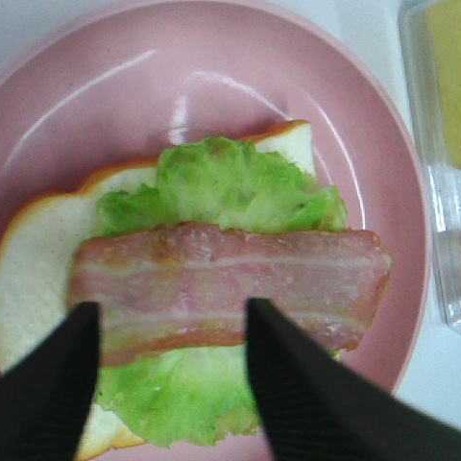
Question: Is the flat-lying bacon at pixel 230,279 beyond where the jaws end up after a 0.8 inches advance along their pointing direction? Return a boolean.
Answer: true

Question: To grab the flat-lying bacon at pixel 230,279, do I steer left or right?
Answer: right

